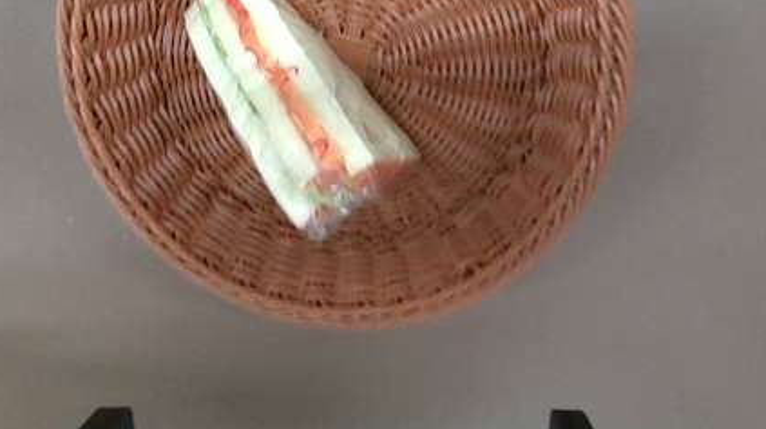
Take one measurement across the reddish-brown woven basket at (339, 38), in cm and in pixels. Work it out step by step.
True span ≈ 28.6 cm
Edges: (58, 38), (629, 38)
Apparent span = 629 - 58 = 571 px
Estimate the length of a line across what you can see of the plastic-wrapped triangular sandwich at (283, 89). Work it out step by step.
True span ≈ 5.8 cm
Edges: (235, 129), (330, 50)
Apparent span = √((330 - 235)² + (129 - 50)²) = 124 px
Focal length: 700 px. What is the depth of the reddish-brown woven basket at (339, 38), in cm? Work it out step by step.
Distance = focal length × true span / apparent span = 700 × 28.6 / 571 = 35.1 cm
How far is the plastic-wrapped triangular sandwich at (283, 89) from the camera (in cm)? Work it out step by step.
Distance = focal length × true span / apparent span = 700 × 5.8 / 124 = 32.7 cm
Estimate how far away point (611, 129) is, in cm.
36.1
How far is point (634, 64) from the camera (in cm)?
40.5
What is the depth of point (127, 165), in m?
0.387
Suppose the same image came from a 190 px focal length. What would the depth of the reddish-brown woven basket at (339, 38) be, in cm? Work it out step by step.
Distance = focal length × true span / apparent span = 190 × 28.6 / 571 = 9.5 cm
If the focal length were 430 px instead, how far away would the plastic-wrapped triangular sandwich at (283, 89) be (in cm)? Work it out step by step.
Distance = focal length × true span / apparent span = 430 × 5.8 / 124 = 20.1 cm
